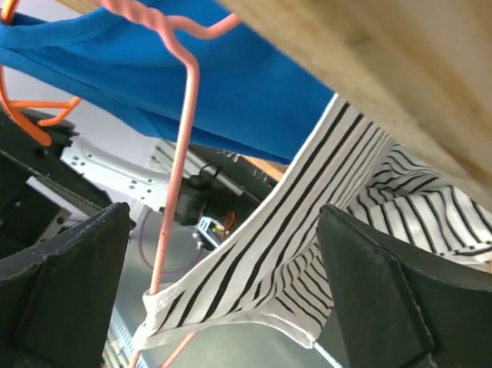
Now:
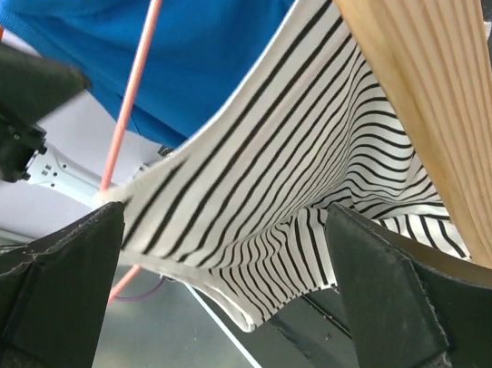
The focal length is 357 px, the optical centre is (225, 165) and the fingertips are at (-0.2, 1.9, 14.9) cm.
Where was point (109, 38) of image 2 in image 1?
[115, 60]
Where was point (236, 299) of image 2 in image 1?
[294, 318]
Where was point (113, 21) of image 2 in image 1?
[116, 41]
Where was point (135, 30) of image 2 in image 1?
[143, 47]
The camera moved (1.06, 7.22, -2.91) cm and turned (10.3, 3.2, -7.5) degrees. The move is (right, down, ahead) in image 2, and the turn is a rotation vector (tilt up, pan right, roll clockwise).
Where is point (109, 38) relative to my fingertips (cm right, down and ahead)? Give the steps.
Match in image 1: (115, 60)
Lens distortion: small
Without the rotation = (115, 60) rotated by (-10.3, -3.2, 7.5) degrees = (108, 111)
Parallax in y = 111 - 38 = 73 px
Pixels from centre = 111 - 165 = -54 px
Depth = (focal length * move down - pixels from centre * move ahead) / parallax = (357 * 7.22 - (-54) * (-2.91)) / 73 = (2577.54 - 157.14) / 73 = 2420.4 / 73 = 33.2 cm
Right of the camera = (x - centre x) * depth / focal length = (109 - 225) * 33.2 / 357 = -10.8 cm
Down from the camera = (y - centre y) * depth / focal length = (38 - 165) * 33.2 / 357 = -11.8 cm
From the fingertips = (right, down, depth) - fingertips = (-10.8, -11.8, 33.2) - (-0.2, 1.9, 14.9) = (-10.6, -13.7, 18.3) cm
Between the fingers? no
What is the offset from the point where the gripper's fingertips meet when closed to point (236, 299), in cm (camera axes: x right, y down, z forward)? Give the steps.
Match in image 1: (294, 318)
Lens distortion: small
Without the rotation = (294, 318) rotated by (-10.3, -3.2, 7.5) degrees = (253, 407)
Parallax in y = 407 - 299 = 108 px
Pixels from centre = 407 - 165 = 242 px
Depth = (focal length * move down - pixels from centre * move ahead) / parallax = (357 * 7.22 - 242 * (-2.91)) / 108 = (2577.54 - (-704.22)) / 108 = 3281.76 / 108 = 30.4 cm
Right of the camera = (x - centre x) * depth / focal length = (236 - 225) * 30.4 / 357 = 0.9 cm
Down from the camera = (y - centre y) * depth / focal length = (299 - 165) * 30.4 / 357 = 11.4 cm
From the fingertips = (right, down, depth) - fingertips = (0.9, 11.4, 30.4) - (-0.2, 1.9, 14.9) = (1.1, 9.5, 15.5) cm
Between the fingers? no
